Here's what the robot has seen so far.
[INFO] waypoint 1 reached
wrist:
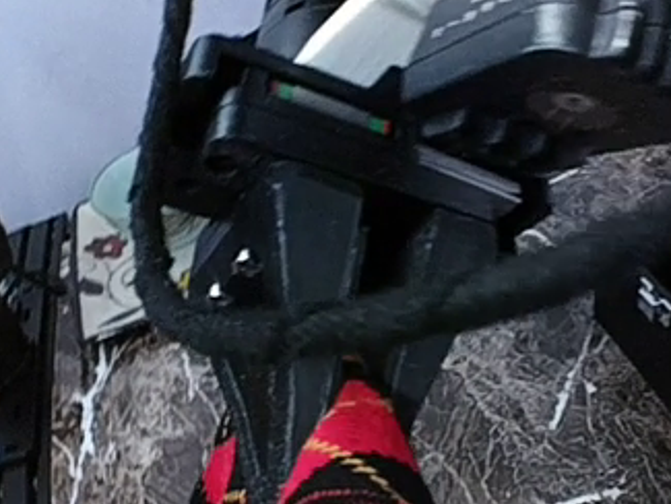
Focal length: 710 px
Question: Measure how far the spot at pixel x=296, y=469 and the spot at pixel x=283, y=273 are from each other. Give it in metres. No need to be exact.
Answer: 0.04 meters

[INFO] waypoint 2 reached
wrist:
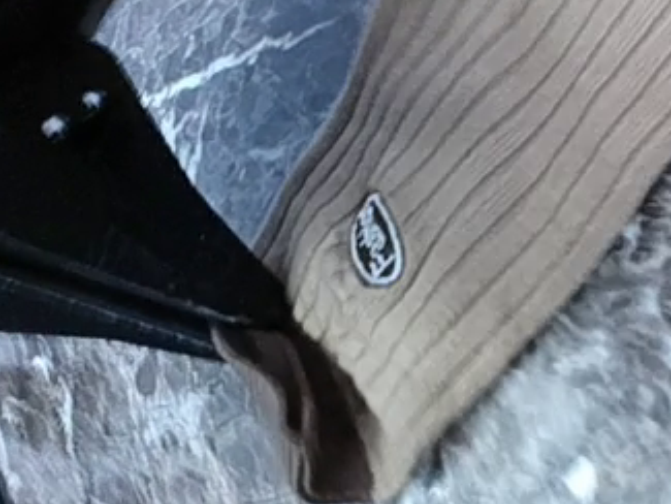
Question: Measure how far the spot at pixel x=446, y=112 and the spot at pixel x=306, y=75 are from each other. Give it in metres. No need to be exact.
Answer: 0.06 meters

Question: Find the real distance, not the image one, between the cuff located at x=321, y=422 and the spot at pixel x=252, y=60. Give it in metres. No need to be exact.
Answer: 0.11 meters

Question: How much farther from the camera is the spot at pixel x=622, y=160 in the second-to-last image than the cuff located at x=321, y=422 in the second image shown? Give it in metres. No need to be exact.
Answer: 0.47 meters

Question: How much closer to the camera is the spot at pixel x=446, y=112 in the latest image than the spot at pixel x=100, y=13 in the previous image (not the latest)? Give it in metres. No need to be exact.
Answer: 0.48 meters

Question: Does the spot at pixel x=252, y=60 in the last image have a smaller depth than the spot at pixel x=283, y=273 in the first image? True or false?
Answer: false

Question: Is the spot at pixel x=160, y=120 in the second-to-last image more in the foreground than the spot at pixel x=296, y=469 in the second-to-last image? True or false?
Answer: false

